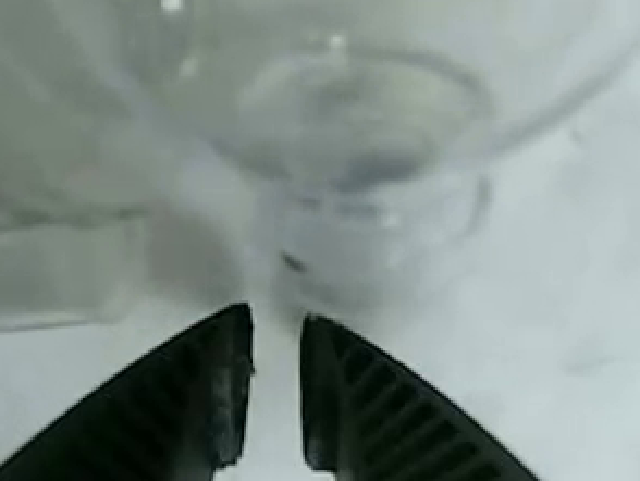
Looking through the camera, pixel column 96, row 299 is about 0.127 meters away.
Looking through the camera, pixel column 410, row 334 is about 0.121 meters away.
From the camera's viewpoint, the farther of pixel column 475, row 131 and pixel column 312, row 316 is pixel column 312, row 316.
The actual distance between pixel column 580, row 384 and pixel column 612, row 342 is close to 0.008 meters.
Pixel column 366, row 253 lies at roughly 0.114 meters from the camera.
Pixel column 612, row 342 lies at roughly 0.116 meters from the camera.
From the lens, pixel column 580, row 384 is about 0.121 meters away.
